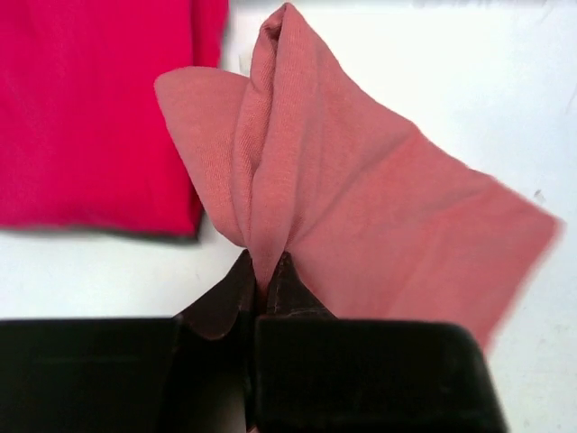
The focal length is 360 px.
> Can you estimate how far the folded crimson-pink t-shirt at x=90, y=108 is from the surface at x=32, y=198? In inches, please. Reply in plain English.
The direct distance between the surface at x=32, y=198 and the folded crimson-pink t-shirt at x=90, y=108 works out to 3.3 in.
> Which is farther out, the surface at x=207, y=297 or the folded crimson-pink t-shirt at x=90, y=108? Reply in plain English.
Out of the surface at x=207, y=297 and the folded crimson-pink t-shirt at x=90, y=108, the one further from the camera is the folded crimson-pink t-shirt at x=90, y=108.
> What's the front-to-back distance from the surface at x=232, y=166 to the surface at x=472, y=21, relative to the camera? In inches, please. Reply in plain English.
The depth of the surface at x=472, y=21 exceeds that of the surface at x=232, y=166 by 6.2 in.
> What depth does the camera see the surface at x=32, y=198 at? In inches, please. Reply in plain English.
In camera coordinates, the surface at x=32, y=198 has a depth of 10.7 in.
> i need the depth for the surface at x=57, y=89
In inches, please. Reply in plain English.
The distance from the camera to the surface at x=57, y=89 comes out to 10.9 in.
> How much extra distance from the camera does the surface at x=108, y=208 have compared with the surface at x=71, y=394? In inches, please. Reply in plain English.
The surface at x=108, y=208 is more remote from the camera than the surface at x=71, y=394 by 9.0 in.
